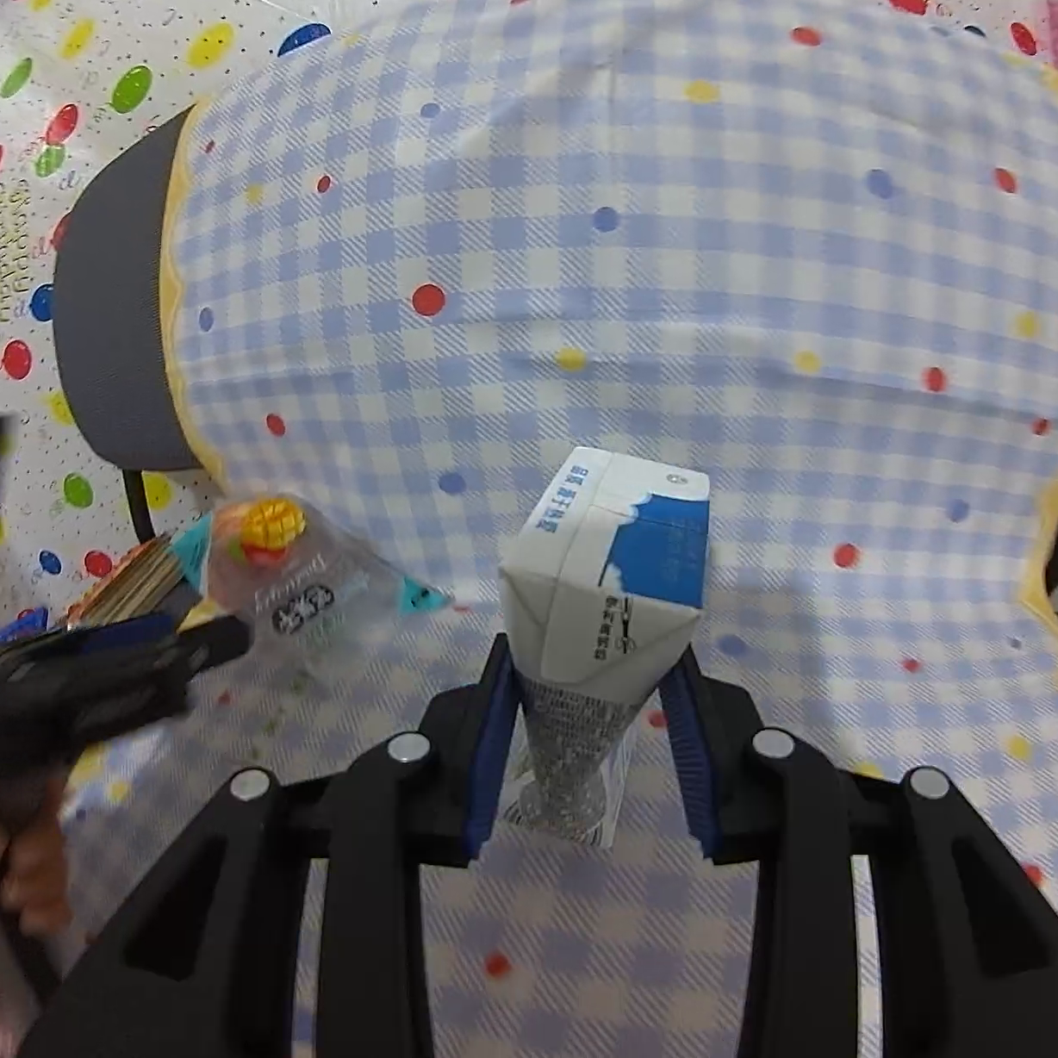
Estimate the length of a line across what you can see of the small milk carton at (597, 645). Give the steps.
Physical size ≈ 3.4 cm
Opposite edges: (505, 624), (675, 663)
Size in the image = √((675 - 505)² + (663 - 624)²) = 174 px
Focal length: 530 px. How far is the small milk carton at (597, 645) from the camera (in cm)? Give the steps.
Depth = focal length × physical size / size in the image = 530 × 3.4 / 174 = 10.4 cm
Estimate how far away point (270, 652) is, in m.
0.265
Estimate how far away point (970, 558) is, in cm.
26.4
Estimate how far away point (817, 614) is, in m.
0.268
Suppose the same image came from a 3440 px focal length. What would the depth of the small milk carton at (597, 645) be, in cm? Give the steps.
Depth = focal length × physical size / size in the image = 3440 × 3.4 / 174 = 67.2 cm
